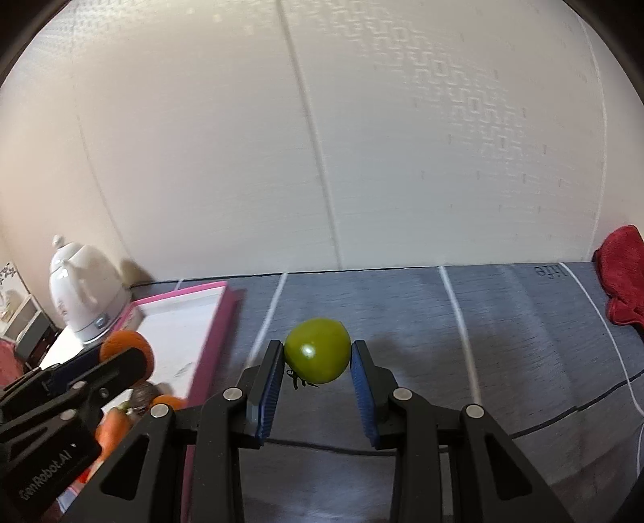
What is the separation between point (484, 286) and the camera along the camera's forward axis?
9.41 inches

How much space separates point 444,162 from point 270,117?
0.196 m

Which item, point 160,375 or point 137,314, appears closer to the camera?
point 160,375

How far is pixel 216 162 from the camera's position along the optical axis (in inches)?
10.32

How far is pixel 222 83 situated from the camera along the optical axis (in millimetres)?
200

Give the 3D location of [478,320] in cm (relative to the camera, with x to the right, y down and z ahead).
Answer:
(15.8, 3.8, 20.5)

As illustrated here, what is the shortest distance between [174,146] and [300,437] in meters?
0.358

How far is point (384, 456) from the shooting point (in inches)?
5.22

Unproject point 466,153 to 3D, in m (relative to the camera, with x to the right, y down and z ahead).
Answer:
(0.162, -0.140, 0.207)

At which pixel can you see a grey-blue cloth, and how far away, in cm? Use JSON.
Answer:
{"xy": [503, 322], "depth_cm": 19.2}

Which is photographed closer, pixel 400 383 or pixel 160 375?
pixel 400 383

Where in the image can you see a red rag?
(622, 278)

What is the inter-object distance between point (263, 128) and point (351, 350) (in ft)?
0.811

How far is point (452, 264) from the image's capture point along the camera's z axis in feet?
0.947

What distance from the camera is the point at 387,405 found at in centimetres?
6.9

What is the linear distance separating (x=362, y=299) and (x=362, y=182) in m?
0.130

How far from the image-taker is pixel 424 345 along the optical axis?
20.2cm

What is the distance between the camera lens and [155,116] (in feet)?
0.740

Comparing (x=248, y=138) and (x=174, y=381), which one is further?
(x=248, y=138)
